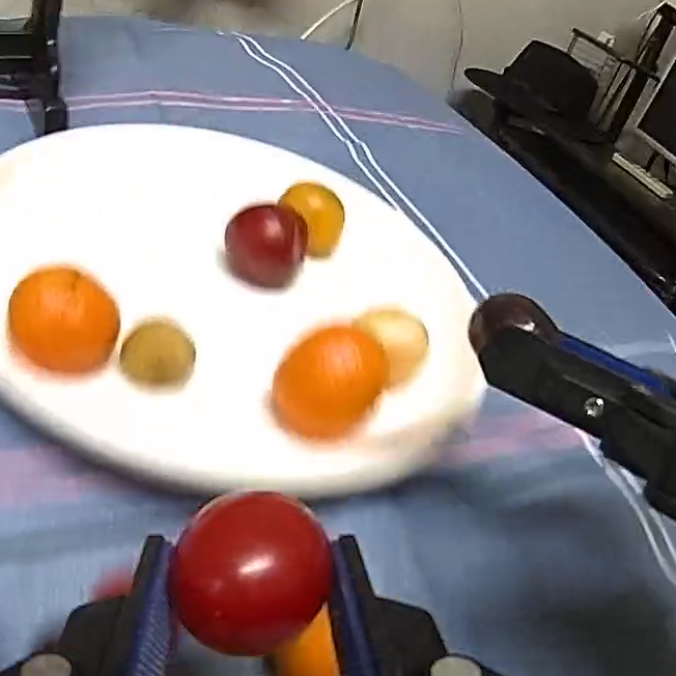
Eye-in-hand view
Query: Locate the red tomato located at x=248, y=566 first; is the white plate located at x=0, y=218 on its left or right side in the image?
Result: left
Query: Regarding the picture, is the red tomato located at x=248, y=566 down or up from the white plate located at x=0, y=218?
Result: down
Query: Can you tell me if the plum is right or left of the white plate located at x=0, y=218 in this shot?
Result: right
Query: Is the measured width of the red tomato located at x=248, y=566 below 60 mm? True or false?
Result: true
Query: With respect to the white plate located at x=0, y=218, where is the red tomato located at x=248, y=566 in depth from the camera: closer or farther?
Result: closer
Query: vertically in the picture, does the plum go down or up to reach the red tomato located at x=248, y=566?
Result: down
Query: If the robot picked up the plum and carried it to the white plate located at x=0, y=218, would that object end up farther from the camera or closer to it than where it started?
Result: farther
